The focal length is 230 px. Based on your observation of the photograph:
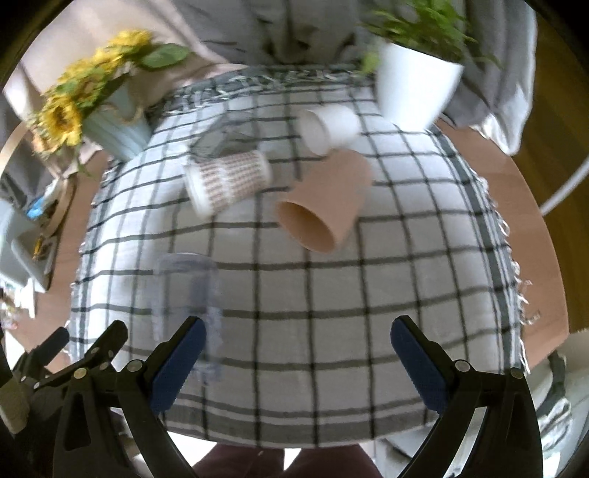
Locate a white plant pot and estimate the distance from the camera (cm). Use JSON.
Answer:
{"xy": [416, 88], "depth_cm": 23.0}

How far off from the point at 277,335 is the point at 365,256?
12.5cm

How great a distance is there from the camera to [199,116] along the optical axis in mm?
373

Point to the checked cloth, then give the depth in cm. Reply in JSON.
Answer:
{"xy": [330, 294], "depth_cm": 22.8}

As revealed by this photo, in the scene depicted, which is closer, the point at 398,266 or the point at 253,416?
the point at 253,416

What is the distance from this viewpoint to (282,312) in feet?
0.74

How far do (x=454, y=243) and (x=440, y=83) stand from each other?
0.767 ft

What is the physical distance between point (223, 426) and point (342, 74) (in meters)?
0.62

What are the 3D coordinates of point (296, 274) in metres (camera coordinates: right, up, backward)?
(-0.002, -0.023, -0.239)

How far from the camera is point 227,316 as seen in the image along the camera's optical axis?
8.98 inches

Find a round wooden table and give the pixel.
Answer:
(529, 228)

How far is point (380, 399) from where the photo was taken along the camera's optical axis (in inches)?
7.16

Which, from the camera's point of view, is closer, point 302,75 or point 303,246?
point 303,246

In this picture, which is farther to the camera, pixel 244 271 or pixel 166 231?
pixel 166 231

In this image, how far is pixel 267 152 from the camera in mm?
309

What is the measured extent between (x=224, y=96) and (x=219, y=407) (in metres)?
0.54

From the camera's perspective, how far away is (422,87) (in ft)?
0.74

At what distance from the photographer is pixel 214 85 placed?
365 millimetres

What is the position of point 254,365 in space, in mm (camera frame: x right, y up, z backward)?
(-44, -115, -207)

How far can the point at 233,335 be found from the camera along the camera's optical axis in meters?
0.22
